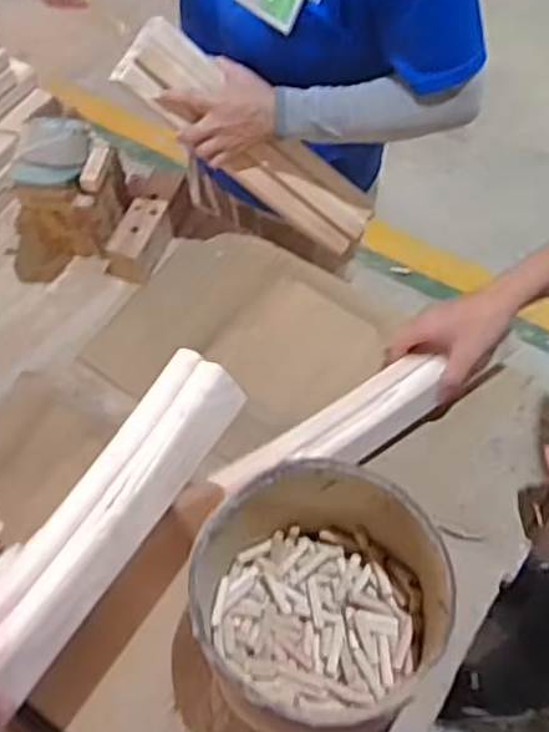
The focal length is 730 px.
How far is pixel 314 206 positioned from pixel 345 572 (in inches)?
17.75

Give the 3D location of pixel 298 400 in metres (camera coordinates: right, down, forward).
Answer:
(0.027, 0.042, 0.897)

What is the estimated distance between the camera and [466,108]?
0.83 m

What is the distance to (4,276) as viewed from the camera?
0.98 meters

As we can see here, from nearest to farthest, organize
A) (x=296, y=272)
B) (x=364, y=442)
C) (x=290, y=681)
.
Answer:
(x=290, y=681) → (x=364, y=442) → (x=296, y=272)

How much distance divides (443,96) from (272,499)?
48.5 centimetres

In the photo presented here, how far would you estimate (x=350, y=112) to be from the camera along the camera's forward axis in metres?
0.84

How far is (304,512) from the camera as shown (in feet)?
2.37

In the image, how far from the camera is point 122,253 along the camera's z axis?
0.92 m

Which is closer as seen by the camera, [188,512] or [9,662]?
[9,662]

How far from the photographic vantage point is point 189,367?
0.61m

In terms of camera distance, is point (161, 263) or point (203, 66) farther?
point (161, 263)

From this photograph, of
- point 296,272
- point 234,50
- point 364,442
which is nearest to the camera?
point 364,442

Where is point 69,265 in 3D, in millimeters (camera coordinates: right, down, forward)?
(-284, -138, 984)

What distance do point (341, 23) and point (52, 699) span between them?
753mm

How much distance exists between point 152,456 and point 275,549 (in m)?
0.23

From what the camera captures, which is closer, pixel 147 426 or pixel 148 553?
pixel 147 426

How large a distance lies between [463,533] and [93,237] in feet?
1.92

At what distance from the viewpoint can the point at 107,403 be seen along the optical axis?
88.5cm

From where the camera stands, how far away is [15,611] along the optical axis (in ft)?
1.68

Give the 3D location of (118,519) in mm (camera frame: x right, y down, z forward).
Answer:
(-119, 117, 548)

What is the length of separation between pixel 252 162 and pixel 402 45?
21.6 centimetres

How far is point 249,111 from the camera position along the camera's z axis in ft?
2.70
